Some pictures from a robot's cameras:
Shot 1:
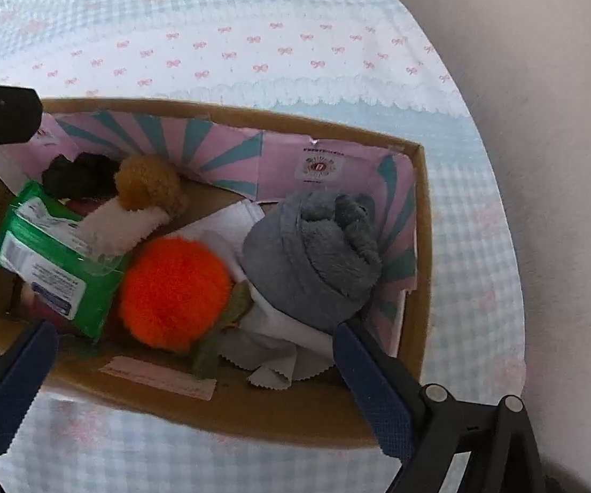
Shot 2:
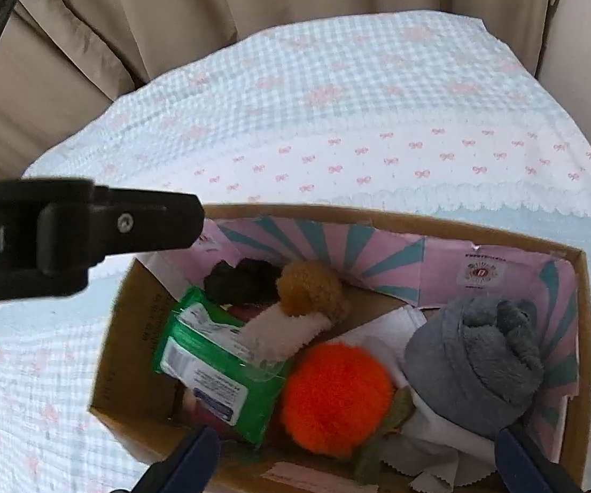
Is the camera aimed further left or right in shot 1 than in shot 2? right
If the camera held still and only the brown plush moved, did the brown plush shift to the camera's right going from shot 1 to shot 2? yes
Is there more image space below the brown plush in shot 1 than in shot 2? yes
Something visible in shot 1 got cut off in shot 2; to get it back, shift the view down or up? down
